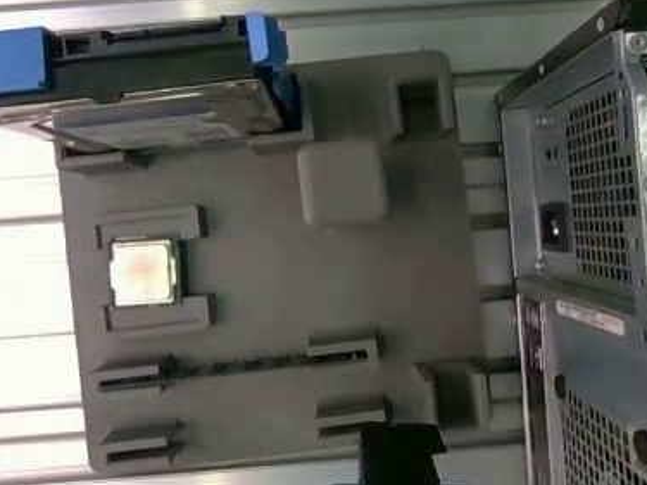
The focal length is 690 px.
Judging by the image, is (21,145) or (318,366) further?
(21,145)

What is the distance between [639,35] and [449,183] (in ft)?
0.555

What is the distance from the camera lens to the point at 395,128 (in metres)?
0.332

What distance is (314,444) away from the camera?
1.230 feet

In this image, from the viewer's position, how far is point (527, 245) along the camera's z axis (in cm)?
36.5

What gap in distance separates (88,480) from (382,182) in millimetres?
260

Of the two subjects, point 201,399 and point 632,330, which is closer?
point 632,330

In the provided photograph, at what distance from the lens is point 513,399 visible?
37.8cm

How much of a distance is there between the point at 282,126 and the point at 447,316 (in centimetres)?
13.6

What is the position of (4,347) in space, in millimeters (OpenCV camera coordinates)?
(-174, 57, 384)

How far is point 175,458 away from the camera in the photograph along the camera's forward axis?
0.364 m

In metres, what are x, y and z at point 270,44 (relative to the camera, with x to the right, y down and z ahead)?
(-0.017, -0.063, 0.213)

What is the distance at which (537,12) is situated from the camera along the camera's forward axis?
1.220 ft

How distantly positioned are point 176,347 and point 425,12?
0.748ft

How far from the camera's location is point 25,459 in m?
0.386

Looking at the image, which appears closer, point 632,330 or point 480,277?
point 632,330

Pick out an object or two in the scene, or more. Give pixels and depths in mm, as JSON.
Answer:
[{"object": "small square processor chip", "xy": [144, 273], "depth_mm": 360}]

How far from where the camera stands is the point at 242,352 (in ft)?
1.222
